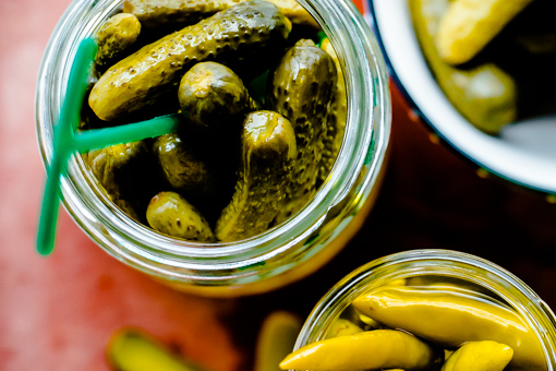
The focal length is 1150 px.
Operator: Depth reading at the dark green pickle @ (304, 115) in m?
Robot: approx. 0.273 m
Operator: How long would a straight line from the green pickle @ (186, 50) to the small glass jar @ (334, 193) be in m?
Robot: approx. 0.049 m
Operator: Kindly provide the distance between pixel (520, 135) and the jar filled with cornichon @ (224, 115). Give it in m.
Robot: approx. 0.097 m
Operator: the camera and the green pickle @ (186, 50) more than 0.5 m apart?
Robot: no
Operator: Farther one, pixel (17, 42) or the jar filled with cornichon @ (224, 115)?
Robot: pixel (17, 42)
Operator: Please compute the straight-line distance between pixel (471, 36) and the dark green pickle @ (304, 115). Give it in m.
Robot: approx. 0.057 m
